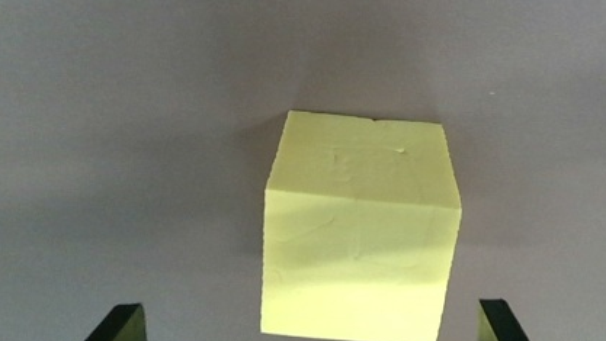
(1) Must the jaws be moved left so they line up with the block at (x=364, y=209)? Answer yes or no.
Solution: No
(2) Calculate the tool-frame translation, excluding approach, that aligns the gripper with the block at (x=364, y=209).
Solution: 1.6 cm right, 2.6 cm up
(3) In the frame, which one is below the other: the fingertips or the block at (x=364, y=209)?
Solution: The fingertips
